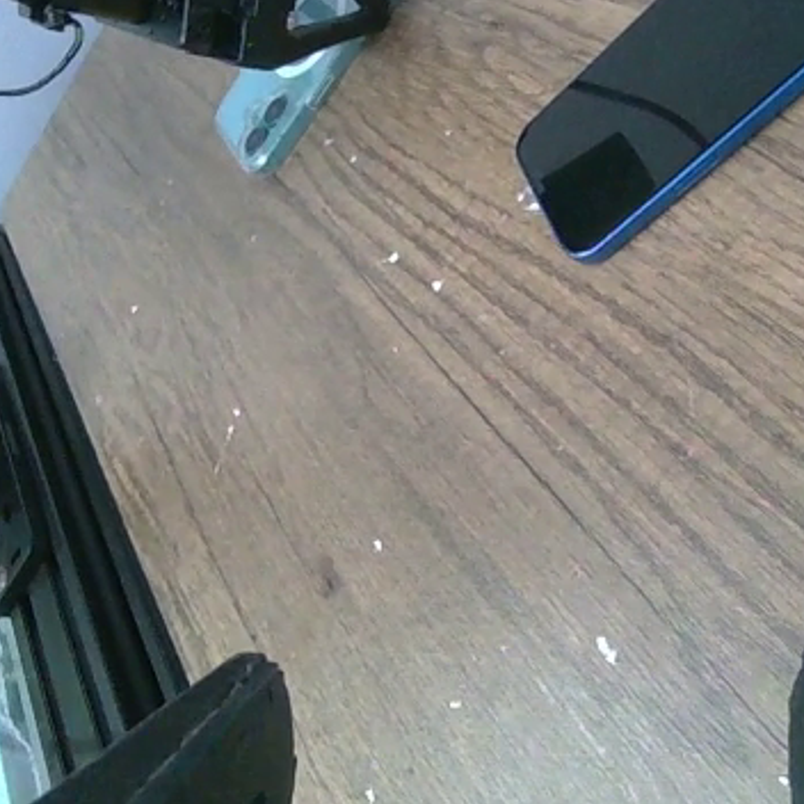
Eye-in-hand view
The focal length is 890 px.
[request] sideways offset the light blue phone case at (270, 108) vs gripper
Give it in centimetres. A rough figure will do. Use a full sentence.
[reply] The lateral offset of the light blue phone case at (270, 108) from the gripper fingertips is 14 centimetres to the left.
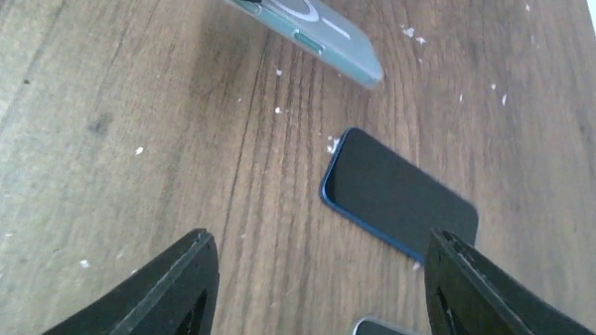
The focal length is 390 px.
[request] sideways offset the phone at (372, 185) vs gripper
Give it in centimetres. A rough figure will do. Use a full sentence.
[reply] The lateral offset of the phone at (372, 185) from the gripper fingertips is 4 centimetres to the right.
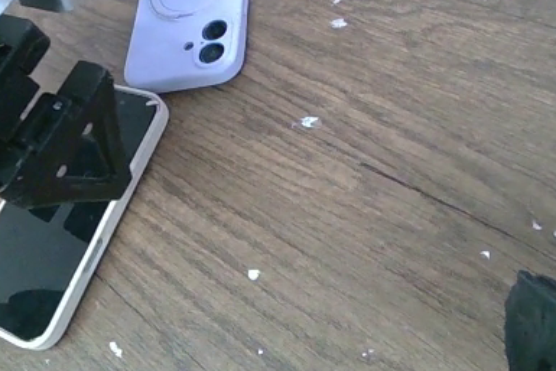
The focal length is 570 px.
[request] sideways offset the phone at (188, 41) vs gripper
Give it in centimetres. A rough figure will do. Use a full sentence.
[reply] The lateral offset of the phone at (188, 41) from the gripper fingertips is 3 centimetres to the left.
